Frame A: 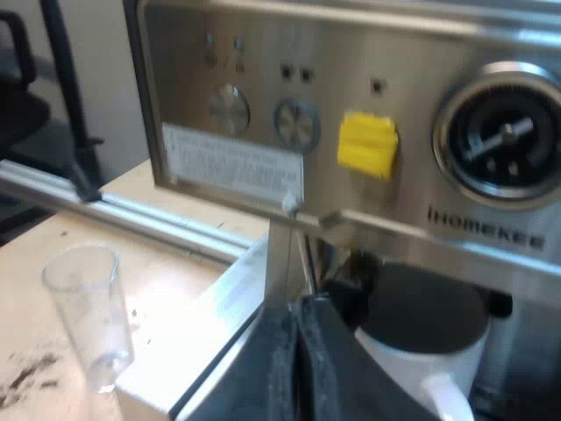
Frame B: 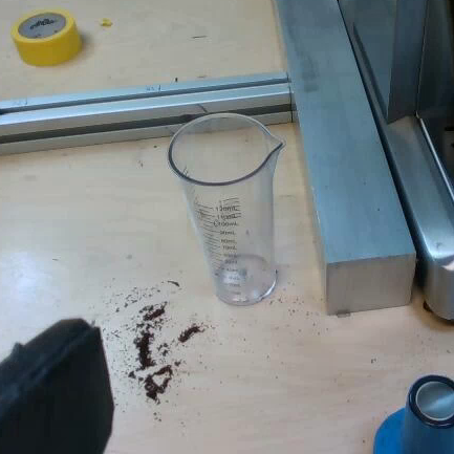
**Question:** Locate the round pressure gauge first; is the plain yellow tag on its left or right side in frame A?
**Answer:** left

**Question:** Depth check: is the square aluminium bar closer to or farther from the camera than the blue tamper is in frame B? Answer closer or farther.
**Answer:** farther

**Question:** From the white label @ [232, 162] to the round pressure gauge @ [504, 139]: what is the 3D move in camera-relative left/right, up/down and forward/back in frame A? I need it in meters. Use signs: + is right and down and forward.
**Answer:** 0.093, -0.002, -0.052

